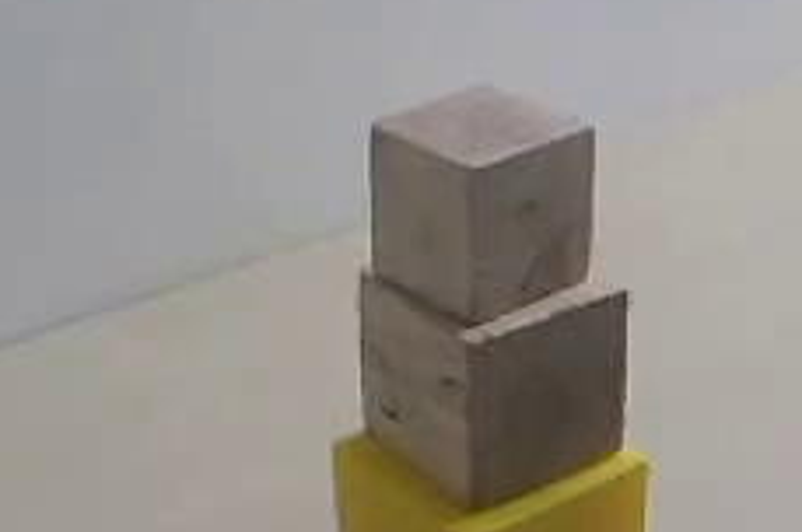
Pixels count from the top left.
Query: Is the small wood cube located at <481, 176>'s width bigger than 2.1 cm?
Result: Yep.
